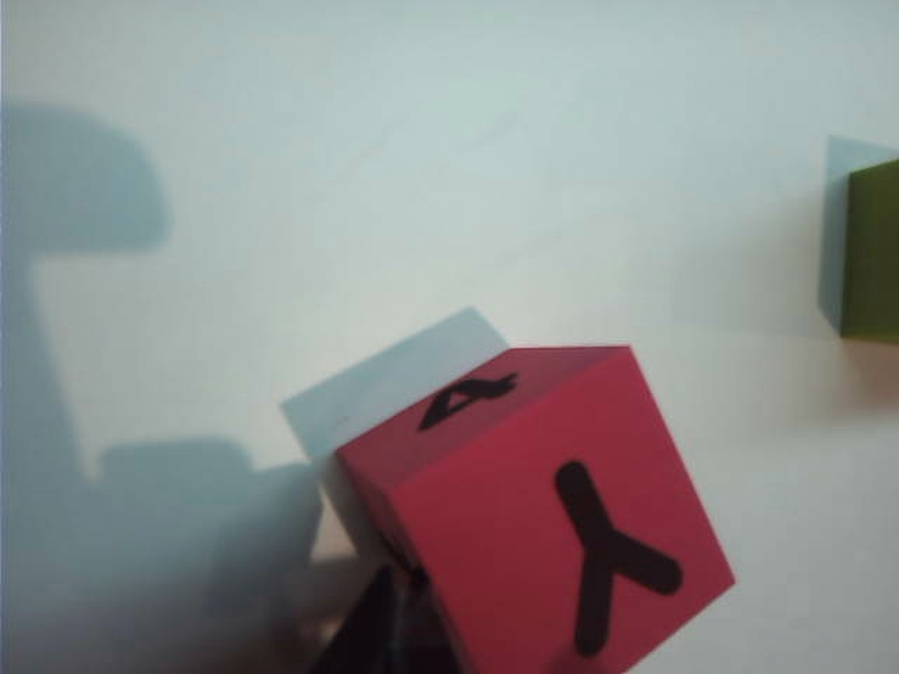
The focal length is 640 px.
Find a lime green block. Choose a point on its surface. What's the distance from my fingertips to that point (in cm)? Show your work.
Where the fingertips would meet: pixel (399, 594), depth ≈ 9.5 cm
Lime green block: pixel (873, 235), depth ≈ 18.6 cm
Forward = object depth - fingertip depth = 18.6 - 9.5 = 9.1 cm
Right of the fingertips ≈ 12.9 cm
Down from the fingertips ≈ -6.8 cm
Straight-line distance = √(forward² + right² + down²) = √(9.1² + 12.9² + (-6.8)²) = 17.2 cm
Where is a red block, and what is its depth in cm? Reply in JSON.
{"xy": [531, 483], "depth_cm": 10.3}
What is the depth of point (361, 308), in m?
0.15
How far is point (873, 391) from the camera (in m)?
0.20
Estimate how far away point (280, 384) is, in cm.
14.2
